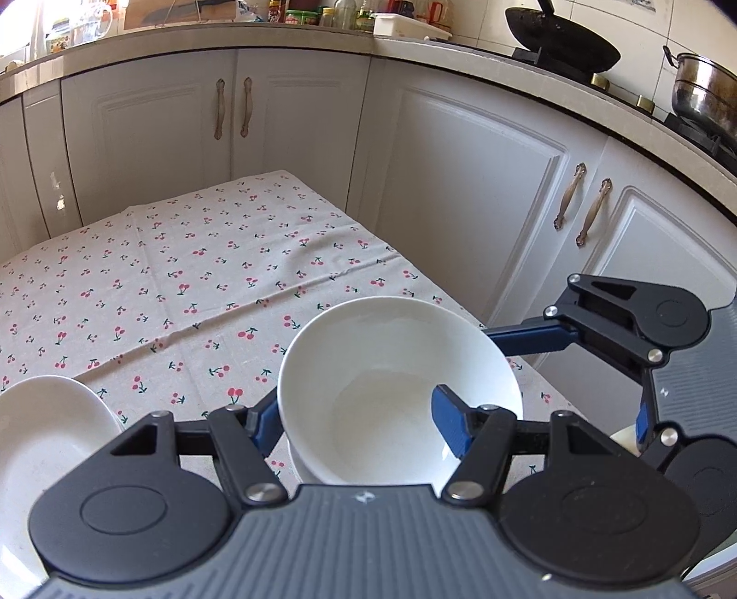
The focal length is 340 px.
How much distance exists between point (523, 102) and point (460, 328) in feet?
1.941

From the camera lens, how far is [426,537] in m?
0.045

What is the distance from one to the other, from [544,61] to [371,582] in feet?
2.911

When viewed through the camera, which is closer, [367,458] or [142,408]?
[367,458]

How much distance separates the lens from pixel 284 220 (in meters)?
0.445

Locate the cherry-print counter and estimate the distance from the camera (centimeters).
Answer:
(194,277), 34.1 centimeters

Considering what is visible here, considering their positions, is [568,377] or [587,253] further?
[568,377]

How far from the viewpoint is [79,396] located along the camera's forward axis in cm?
17.9

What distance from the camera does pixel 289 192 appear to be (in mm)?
508

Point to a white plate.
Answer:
[42, 424]

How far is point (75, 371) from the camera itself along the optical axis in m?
0.227

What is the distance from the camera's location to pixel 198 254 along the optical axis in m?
0.369

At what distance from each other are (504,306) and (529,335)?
2.099 ft

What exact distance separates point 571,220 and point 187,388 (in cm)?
65.3

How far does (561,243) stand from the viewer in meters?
0.581

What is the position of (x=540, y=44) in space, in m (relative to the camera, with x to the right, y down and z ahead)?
(0.406, -0.614, 0.541)

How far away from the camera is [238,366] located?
0.271m

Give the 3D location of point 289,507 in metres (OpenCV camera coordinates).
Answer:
(-0.014, 0.035, 0.053)

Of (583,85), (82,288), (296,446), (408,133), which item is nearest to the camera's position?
(296,446)
